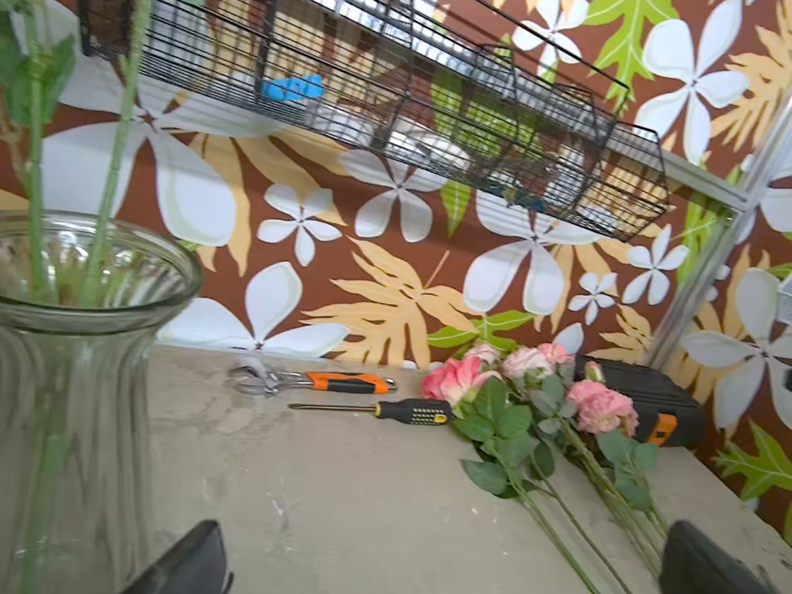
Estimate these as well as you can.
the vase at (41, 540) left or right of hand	left
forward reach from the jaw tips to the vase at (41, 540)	8.2 cm
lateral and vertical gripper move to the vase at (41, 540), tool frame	19.0 cm left / 11.0 cm down
